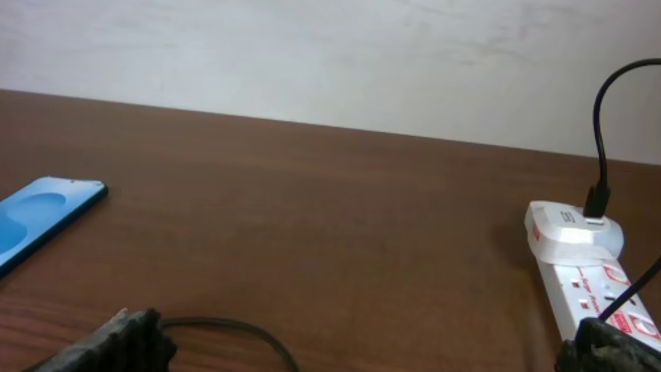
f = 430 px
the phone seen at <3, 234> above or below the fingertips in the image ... above
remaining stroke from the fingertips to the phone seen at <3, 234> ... 23 centimeters
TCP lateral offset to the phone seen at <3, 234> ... 31 centimeters left
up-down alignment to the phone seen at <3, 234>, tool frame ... 12 centimeters down
